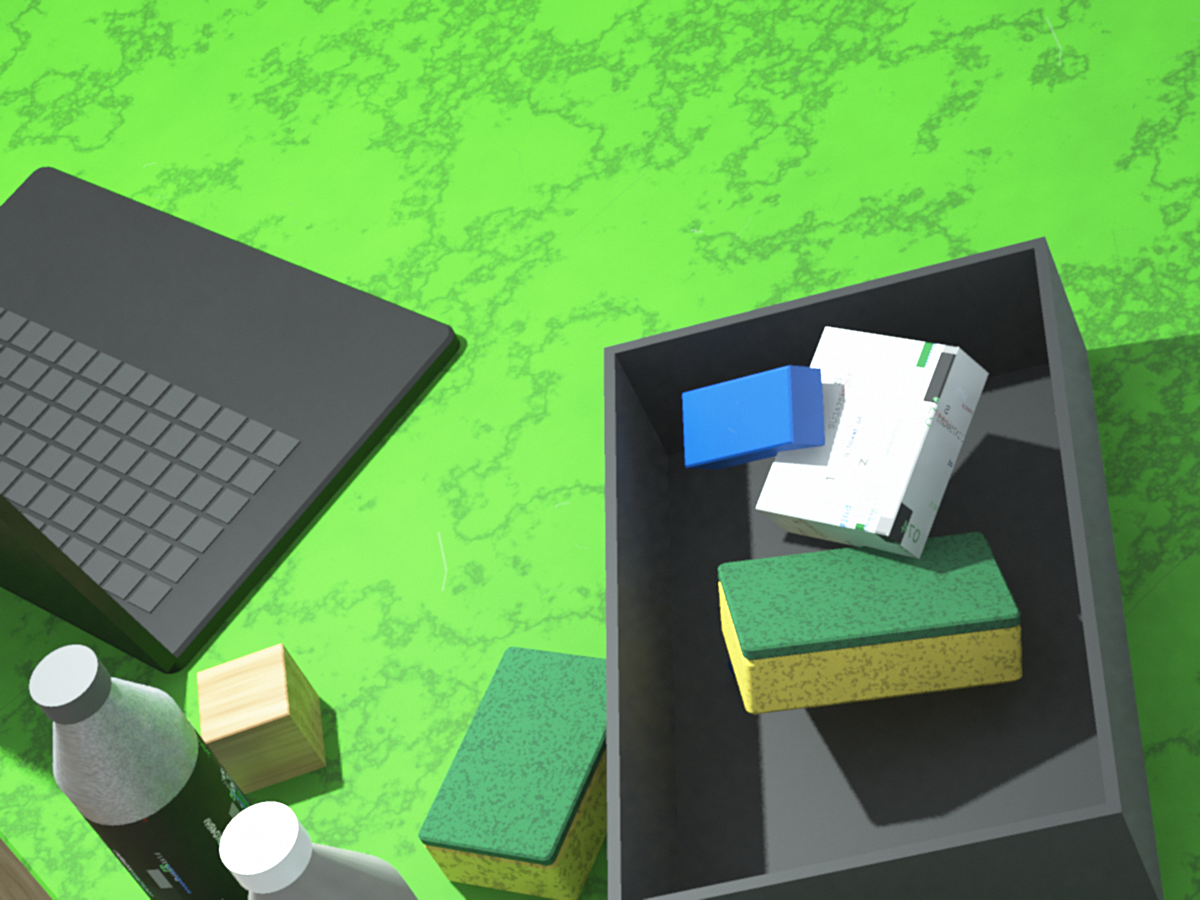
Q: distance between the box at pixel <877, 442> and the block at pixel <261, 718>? 0.30 m
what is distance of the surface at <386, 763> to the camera 1.47 m
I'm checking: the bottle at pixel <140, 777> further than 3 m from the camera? no
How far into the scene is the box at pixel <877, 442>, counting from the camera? 1.39 m
